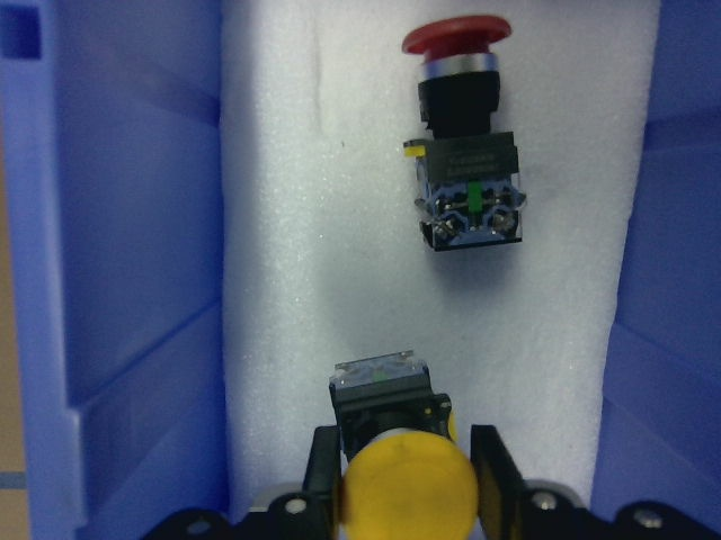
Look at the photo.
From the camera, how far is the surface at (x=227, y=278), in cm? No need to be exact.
22 centimetres.
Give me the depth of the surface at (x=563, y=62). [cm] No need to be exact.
21 centimetres.
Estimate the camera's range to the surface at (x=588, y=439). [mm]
232 millimetres.
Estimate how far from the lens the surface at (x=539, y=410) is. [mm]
230 millimetres.
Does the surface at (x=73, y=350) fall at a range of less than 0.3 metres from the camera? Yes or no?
Yes.
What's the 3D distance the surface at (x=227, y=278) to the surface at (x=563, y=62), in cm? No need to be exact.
16 centimetres.
